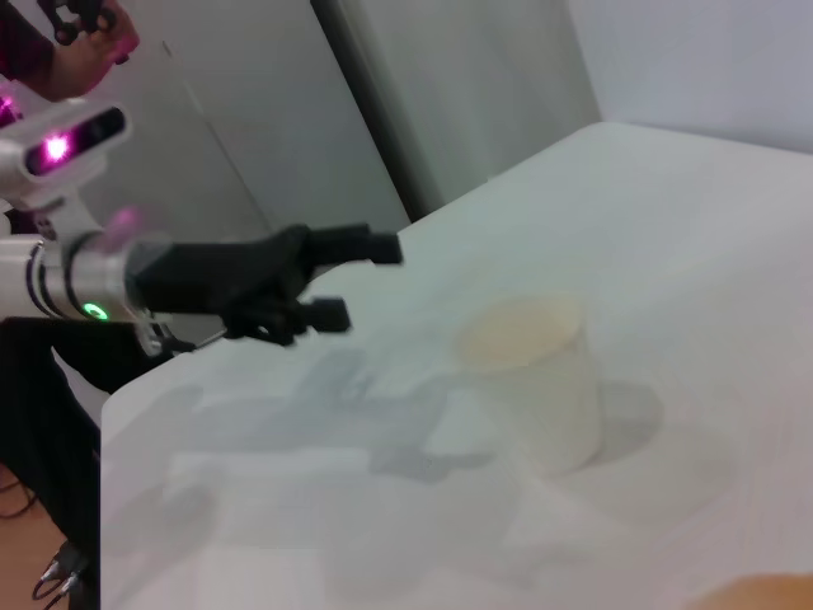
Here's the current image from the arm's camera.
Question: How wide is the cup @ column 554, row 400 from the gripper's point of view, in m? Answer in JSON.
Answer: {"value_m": 0.063}

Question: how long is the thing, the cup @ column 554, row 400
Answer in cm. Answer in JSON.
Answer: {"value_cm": 10.0}

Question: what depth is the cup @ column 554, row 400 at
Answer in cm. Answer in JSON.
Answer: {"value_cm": 39.8}

